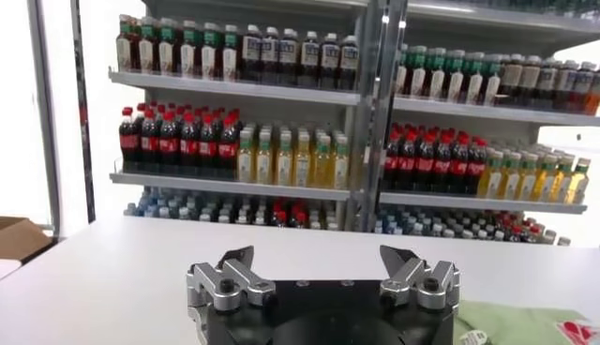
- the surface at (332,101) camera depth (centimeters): 112
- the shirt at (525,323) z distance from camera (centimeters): 42
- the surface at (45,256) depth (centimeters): 46
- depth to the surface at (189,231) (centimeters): 59
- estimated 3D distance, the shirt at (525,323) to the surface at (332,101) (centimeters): 87
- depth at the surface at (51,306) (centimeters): 37
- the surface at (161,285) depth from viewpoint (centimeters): 43
